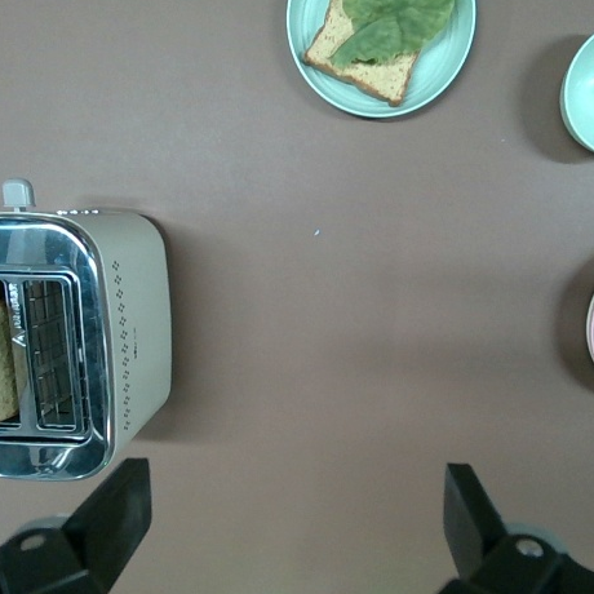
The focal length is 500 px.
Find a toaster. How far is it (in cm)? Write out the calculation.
Pixel: (80, 275)
Opposite edges: (48, 213), (61, 480)
Size in the image = √((61 − 48)² + (480 − 213)²) = 267 px
Real size ≈ 24.7 cm
Depth = focal length × real size ÷ size in the image = 500 × 24.7 ÷ 267 = 46.3 cm
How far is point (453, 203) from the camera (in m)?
0.580
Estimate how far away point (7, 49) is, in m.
0.566
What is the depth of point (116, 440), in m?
0.471
